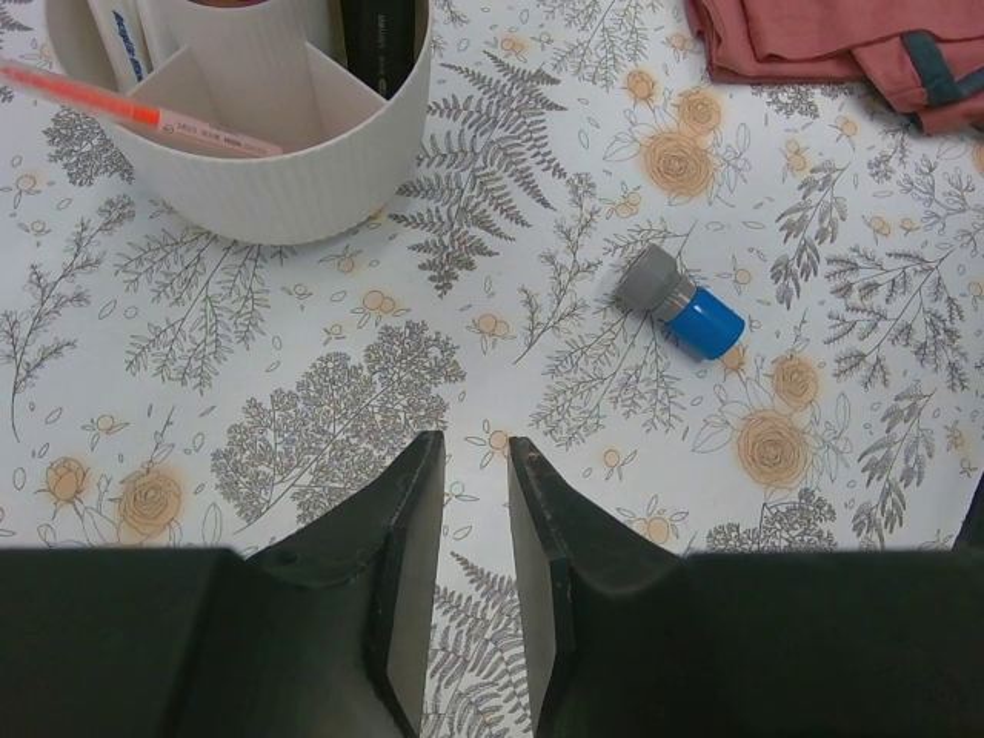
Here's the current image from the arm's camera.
Depth of the orange-pink pen from the viewer, in cm? No need to be exact.
From the lens, the orange-pink pen is about 20 centimetres away.

What's the camera's distance to the blue cap, in cm? No need to be exact.
The scene depth at the blue cap is 30 centimetres.

Set the gripper width for the blue cap: how wide is it, in cm? No need to be exact.
For the blue cap, the width is 3 centimetres.

